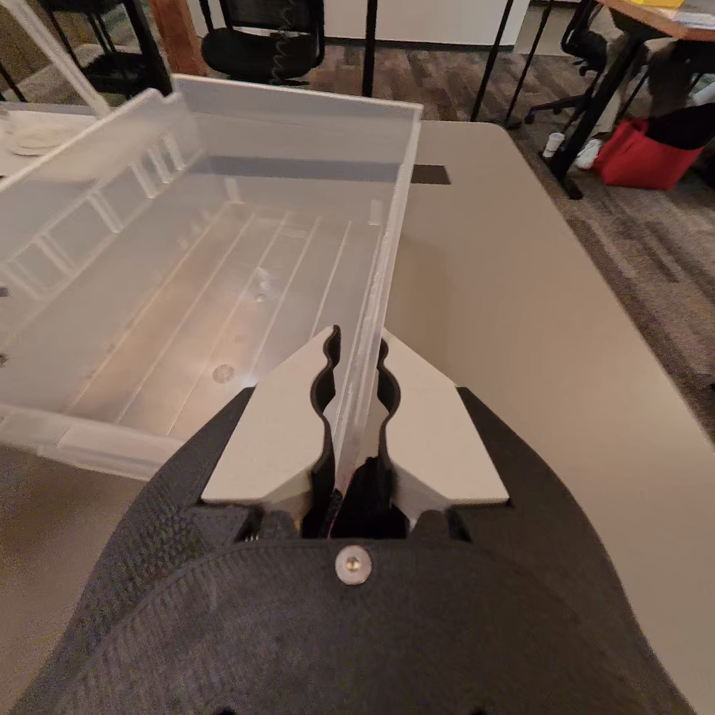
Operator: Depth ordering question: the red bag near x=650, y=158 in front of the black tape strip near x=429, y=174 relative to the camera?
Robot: No.
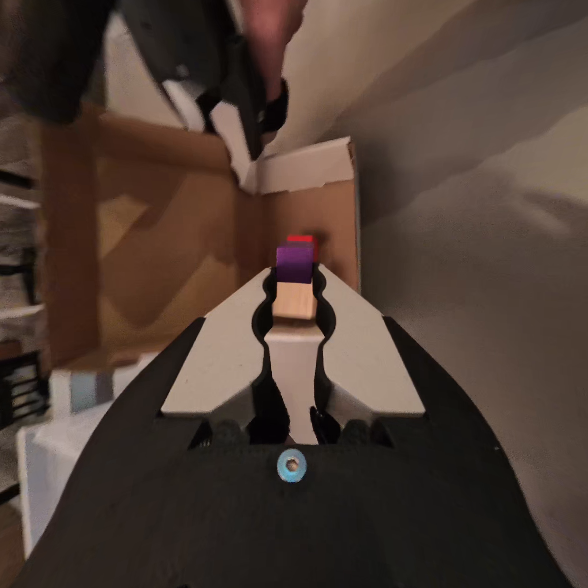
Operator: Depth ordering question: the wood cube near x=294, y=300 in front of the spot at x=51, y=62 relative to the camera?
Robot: No.
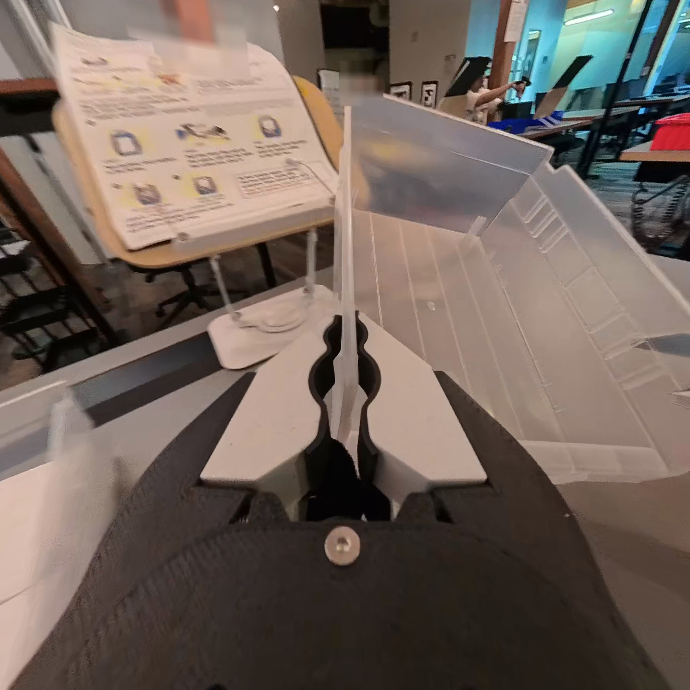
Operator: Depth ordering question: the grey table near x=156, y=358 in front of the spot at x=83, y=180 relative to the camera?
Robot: No.
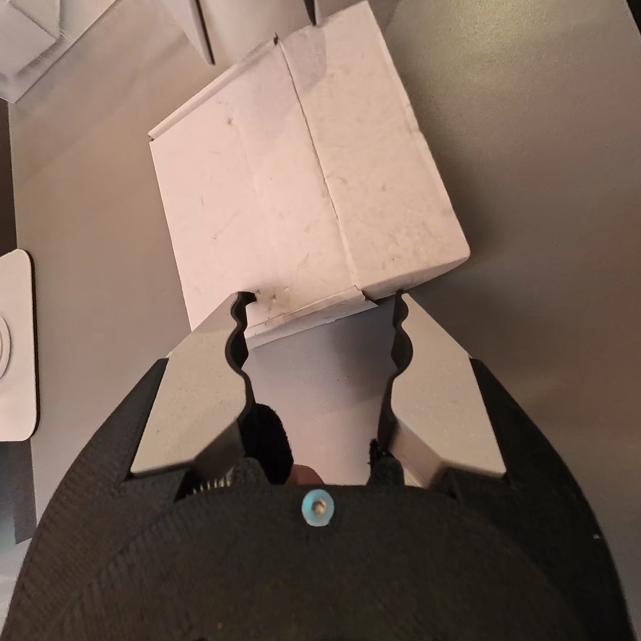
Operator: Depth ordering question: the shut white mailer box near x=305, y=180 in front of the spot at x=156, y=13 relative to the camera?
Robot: Yes.
